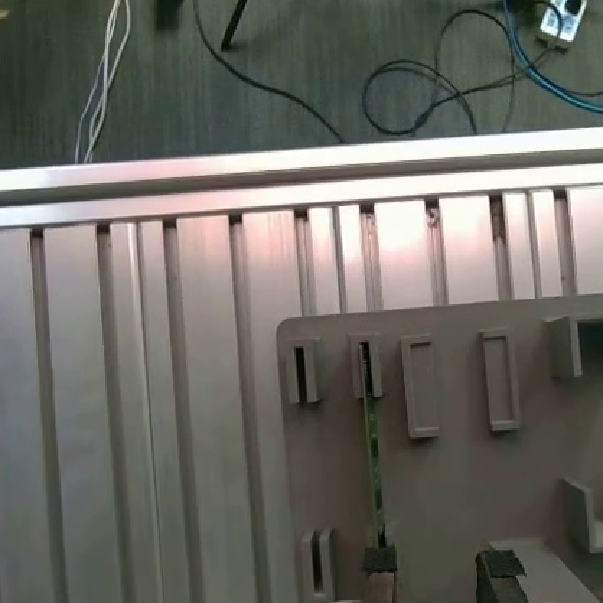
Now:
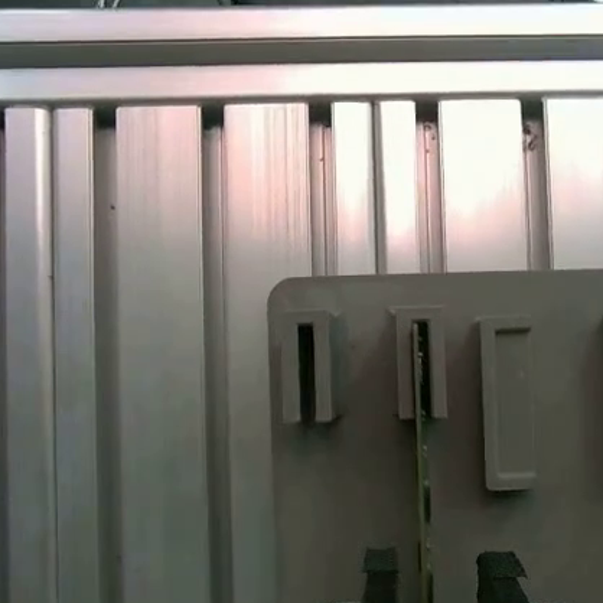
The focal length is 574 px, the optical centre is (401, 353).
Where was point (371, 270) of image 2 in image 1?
[337, 310]
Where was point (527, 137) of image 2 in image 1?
[431, 220]
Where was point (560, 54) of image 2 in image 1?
[447, 169]
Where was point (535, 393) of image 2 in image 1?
[438, 379]
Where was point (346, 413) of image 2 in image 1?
[325, 397]
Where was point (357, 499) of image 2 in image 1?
[335, 448]
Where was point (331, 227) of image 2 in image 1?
[311, 284]
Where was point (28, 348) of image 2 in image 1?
[132, 368]
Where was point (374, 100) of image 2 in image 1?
[334, 205]
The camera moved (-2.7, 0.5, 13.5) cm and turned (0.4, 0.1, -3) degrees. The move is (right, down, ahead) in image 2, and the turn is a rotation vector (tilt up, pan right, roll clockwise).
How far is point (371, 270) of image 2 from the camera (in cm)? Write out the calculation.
In image 1: (337, 310)
Lens distortion: small
Without the rotation = (337, 310) rotated by (-0.4, -0.1, 3) degrees = (338, 311)
Disparity in y = 311 - 270 = 41 px
Pixels from centre = 311 - 353 = -42 px
Depth = (focal length * move down - pixels from centre * move ahead) / disparity = (574 * 0.5 - (-42) * 13.5) / 41 = (287 - (-567)) / 41 = 854 / 41 = 20.8 cm
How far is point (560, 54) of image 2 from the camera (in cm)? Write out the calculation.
In image 1: (447, 169)
Lens distortion: small
Without the rotation = (447, 169) rotated by (-0.4, -0.1, 3) degrees = (455, 176)
Disparity in y = 176 - 54 = 122 px
Pixels from centre = 176 - 353 = -177 px
Depth = (focal length * move down - pixels from centre * move ahead) / disparity = (574 * 0.5 - (-177) * 13.5) / 122 = (287 - (-2389.5)) / 122 = 2676.5 / 122 = 21.9 cm
